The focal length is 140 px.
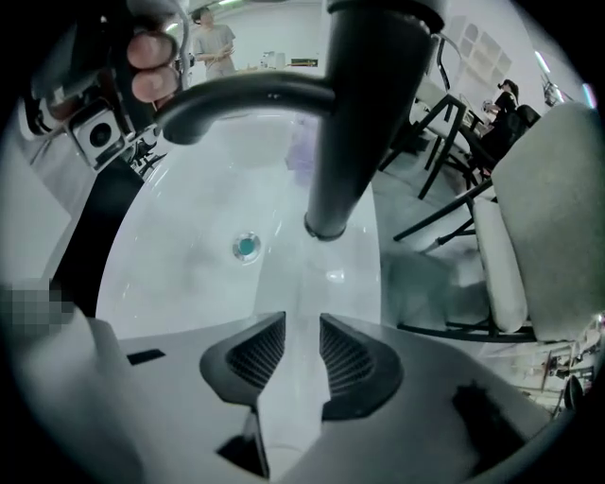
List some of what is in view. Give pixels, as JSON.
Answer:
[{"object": "drain", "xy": [247, 247]}]

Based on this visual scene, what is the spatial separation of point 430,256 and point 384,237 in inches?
13.14

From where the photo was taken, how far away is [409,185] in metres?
0.85

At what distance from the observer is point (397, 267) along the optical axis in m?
0.65

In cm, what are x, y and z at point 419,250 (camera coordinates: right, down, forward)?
(65.7, 4.5, 68.6)

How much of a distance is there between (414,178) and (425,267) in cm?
70.5

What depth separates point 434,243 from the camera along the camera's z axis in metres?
0.70

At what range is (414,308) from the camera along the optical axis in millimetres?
583

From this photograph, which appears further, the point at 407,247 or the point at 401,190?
the point at 401,190

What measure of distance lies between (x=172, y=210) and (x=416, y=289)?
0.99 m

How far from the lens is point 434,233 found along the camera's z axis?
0.73 metres

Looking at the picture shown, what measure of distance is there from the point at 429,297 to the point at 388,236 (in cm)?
41.1

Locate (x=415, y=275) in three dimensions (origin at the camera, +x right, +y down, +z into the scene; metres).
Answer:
(0.594, 0.173, 0.639)

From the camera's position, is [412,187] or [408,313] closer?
[408,313]

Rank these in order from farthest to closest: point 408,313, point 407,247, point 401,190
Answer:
point 401,190 → point 407,247 → point 408,313

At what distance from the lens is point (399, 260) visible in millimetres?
665

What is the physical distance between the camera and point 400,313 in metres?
0.58

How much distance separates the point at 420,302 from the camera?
0.59m
